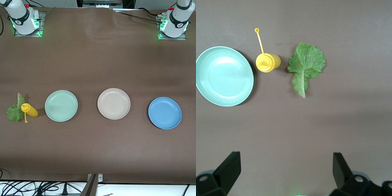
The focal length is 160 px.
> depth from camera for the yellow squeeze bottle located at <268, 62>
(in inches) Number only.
15.2
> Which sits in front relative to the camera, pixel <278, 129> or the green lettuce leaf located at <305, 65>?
green lettuce leaf located at <305, 65>
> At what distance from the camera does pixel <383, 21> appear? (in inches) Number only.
19.1
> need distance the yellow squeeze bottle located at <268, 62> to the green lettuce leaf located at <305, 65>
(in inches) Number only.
6.4
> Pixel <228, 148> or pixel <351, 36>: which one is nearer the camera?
pixel <351, 36>
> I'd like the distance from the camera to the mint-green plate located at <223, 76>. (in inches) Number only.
21.5
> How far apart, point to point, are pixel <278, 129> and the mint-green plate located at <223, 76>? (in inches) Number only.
10.6
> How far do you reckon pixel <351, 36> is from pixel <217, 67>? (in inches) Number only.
17.9
